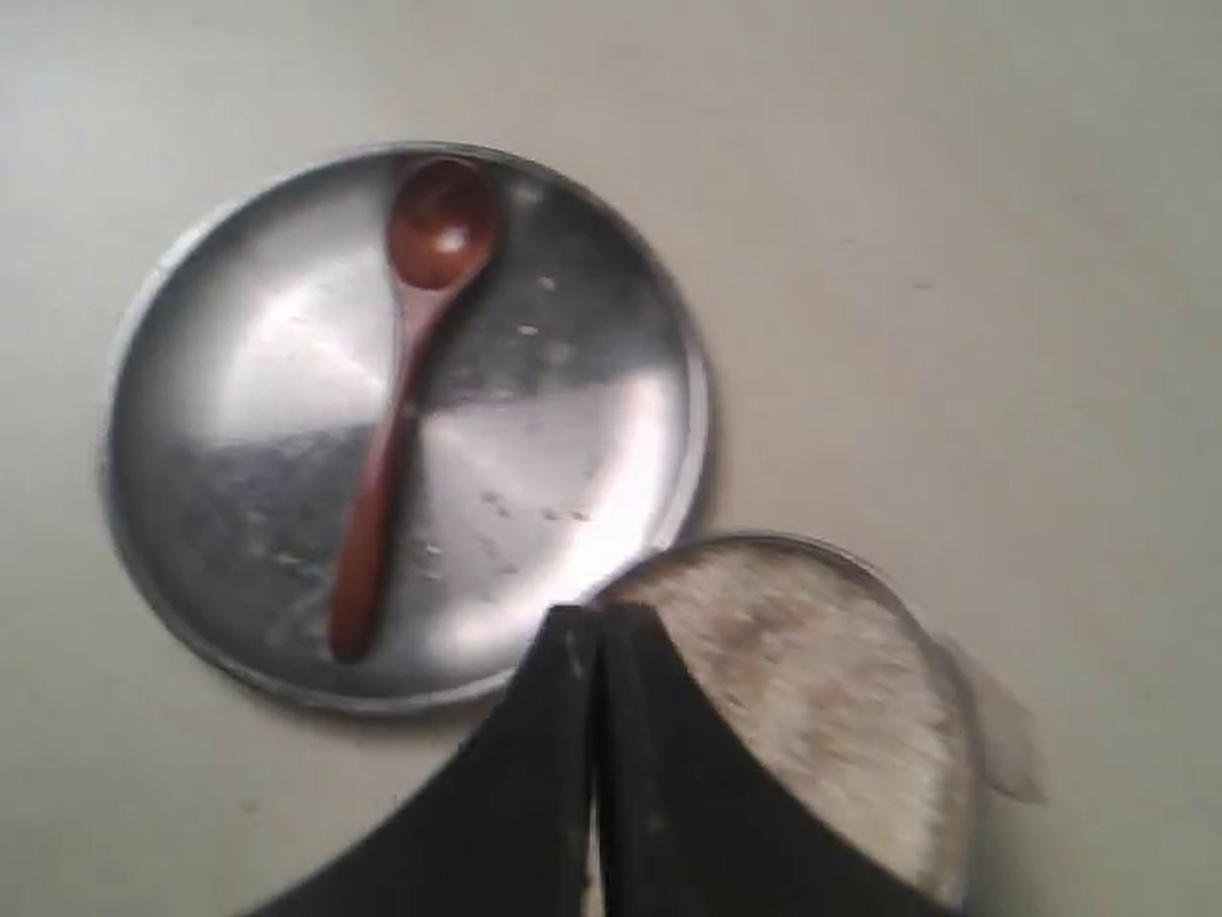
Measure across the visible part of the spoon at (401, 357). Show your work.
Physical size ≈ 15.4 cm
Opposite edges: (336, 567), (464, 160)
Size in the image = √((464 − 336)² + (567 − 160)²) = 427 px
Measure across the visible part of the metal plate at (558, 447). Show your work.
Physical size ≈ 20.5 cm
Opposite edges: (158, 615), (625, 226)
Size in the image = √((625 − 158)² + (615 − 226)²) = 608 px
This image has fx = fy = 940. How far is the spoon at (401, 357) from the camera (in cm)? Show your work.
Depth = focal length × physical size ÷ size in the image = 940 × 15.4 ÷ 427 = 33.9 cm
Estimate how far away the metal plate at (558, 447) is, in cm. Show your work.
Depth = focal length × physical size ÷ size in the image = 940 × 20.5 ÷ 608 = 31.7 cm
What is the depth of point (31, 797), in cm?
29.5
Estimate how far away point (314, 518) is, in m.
0.322
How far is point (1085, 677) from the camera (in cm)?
34.4
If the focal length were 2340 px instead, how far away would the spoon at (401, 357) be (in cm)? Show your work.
Depth = focal length × physical size ÷ size in the image = 2340 × 15.4 ÷ 427 = 84.4 cm
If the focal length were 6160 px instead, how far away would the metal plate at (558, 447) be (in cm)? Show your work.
Depth = focal length × physical size ÷ size in the image = 6160 × 20.5 ÷ 608 = 207.7 cm
